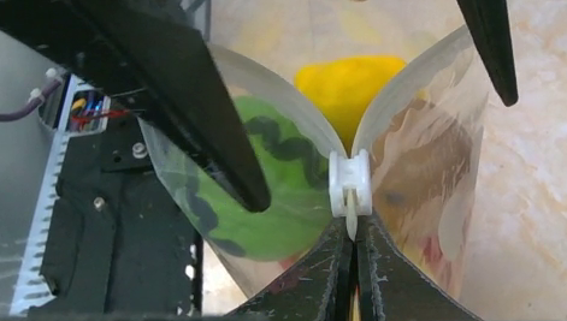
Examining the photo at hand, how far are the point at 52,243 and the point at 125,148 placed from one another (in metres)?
0.093

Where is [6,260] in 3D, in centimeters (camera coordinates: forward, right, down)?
(42.6, -20.3, 7.4)

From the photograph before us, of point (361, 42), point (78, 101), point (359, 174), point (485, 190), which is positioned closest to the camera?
point (359, 174)

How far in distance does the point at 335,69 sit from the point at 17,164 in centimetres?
34.0

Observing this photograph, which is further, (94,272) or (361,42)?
(94,272)

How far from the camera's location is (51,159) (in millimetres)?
481

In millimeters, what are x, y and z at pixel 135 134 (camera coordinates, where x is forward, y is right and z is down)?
(477, -125, -23)

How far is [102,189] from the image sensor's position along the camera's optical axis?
1.477ft

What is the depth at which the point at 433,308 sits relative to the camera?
7.8 cm

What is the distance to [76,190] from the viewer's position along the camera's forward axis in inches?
17.84

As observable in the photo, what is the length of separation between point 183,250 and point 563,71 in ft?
1.224

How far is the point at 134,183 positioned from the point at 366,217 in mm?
352

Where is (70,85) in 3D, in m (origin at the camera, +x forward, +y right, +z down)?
(0.536, -0.200, -0.072)

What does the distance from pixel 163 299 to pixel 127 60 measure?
0.969 feet

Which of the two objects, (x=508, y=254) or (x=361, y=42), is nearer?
(x=361, y=42)

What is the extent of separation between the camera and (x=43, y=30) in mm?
116

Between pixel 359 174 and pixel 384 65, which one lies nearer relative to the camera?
pixel 359 174

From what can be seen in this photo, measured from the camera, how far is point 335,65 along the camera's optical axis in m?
0.262

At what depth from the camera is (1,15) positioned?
0.112 m

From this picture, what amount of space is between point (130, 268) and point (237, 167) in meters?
0.284

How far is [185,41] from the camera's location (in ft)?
0.500

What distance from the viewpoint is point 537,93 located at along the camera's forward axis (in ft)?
1.460

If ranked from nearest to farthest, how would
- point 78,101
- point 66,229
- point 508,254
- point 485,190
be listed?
1. point 508,254
2. point 485,190
3. point 66,229
4. point 78,101
